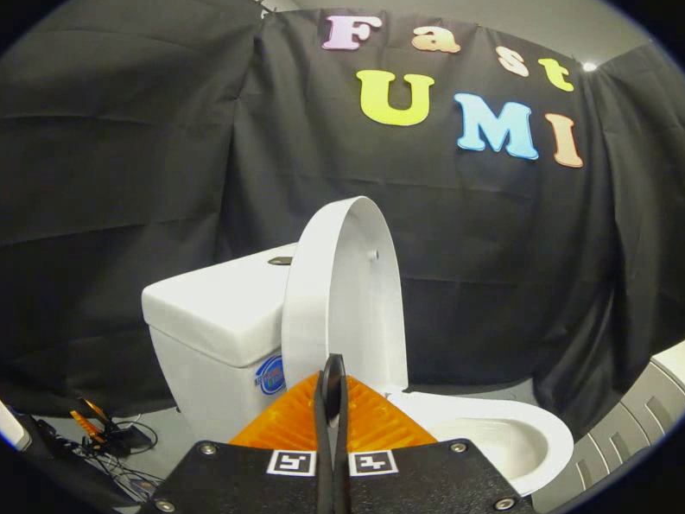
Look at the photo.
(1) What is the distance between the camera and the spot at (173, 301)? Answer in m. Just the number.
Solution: 0.196
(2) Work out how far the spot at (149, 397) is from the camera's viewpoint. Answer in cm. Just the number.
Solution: 74.2
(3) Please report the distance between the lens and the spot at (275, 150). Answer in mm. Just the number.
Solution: 1027
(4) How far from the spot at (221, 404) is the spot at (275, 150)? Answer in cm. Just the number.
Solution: 105.0
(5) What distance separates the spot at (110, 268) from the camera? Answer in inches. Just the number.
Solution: 25.3
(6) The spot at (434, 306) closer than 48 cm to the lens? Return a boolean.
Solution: False
